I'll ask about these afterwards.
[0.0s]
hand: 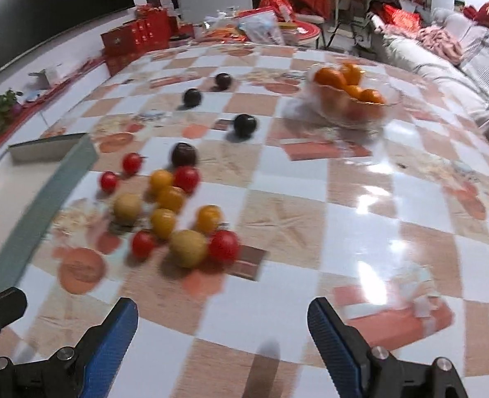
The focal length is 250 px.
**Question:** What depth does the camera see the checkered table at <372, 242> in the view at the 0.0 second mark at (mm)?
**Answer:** 173 mm

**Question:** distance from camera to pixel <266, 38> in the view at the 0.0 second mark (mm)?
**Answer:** 789 mm

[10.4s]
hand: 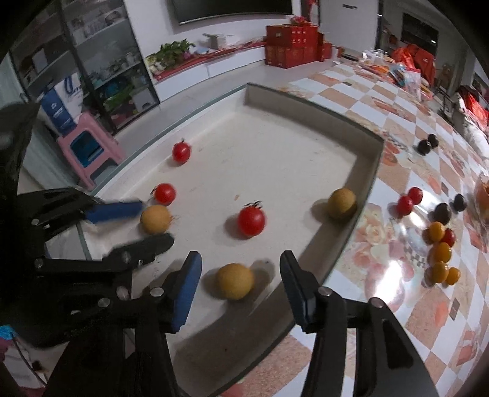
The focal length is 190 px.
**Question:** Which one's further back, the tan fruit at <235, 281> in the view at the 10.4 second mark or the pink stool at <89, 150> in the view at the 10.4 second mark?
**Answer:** the pink stool

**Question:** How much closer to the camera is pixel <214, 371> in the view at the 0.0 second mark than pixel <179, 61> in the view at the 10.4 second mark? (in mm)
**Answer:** 1174 mm

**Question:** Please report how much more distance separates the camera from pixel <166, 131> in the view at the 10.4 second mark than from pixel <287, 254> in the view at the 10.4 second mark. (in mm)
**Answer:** 90 mm

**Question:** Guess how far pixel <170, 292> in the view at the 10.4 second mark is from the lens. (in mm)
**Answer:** 75 mm

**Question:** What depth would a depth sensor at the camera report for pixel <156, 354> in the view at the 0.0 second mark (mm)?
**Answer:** 125 mm

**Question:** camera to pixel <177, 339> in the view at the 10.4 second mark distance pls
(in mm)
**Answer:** 109 mm

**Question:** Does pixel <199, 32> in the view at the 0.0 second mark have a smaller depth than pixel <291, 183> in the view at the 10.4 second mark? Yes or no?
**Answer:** no

